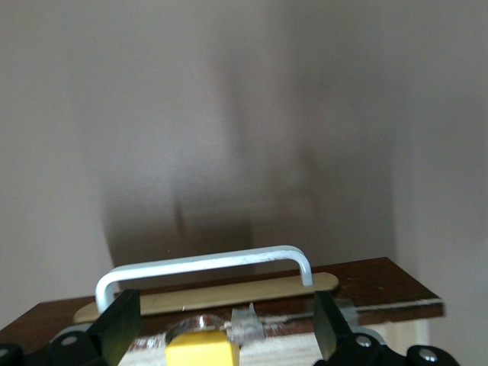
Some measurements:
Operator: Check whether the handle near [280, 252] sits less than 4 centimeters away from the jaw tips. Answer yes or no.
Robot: No
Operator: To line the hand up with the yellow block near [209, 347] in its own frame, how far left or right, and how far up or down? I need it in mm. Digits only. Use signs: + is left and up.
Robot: (17, -58)
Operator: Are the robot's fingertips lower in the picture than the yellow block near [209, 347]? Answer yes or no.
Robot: No
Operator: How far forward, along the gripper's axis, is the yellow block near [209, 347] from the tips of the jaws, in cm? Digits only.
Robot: 4
